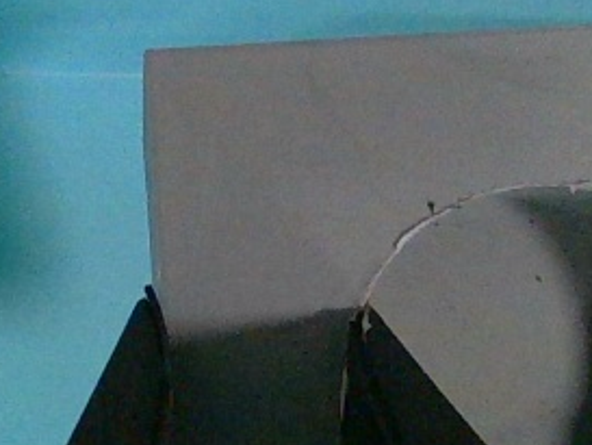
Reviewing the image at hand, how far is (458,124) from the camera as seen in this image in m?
0.105

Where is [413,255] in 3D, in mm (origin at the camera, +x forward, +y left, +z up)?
(112, -14, -4)

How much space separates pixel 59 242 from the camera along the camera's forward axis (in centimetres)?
30.6

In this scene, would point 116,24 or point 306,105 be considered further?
point 116,24

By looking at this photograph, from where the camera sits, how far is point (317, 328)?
98 mm

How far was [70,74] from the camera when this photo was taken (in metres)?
0.327

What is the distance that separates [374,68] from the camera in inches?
4.12

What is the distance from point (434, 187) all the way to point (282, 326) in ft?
0.078

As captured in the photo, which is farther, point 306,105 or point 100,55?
point 100,55

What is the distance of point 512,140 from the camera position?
10.6 cm

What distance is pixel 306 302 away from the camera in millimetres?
98

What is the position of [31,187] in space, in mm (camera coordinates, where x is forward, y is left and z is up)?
(310, 97, 12)

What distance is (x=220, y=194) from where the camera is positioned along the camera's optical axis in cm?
9.9

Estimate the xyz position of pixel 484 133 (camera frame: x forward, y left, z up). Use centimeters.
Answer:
(10.5, -2.2, 1.1)

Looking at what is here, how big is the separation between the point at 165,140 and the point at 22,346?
0.697 ft

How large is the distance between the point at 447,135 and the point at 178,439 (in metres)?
0.046

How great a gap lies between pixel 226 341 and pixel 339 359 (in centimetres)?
1.2

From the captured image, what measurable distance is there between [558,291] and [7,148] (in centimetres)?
24.3

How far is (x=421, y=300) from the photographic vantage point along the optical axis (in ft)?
0.367

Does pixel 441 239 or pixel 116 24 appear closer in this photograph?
pixel 441 239
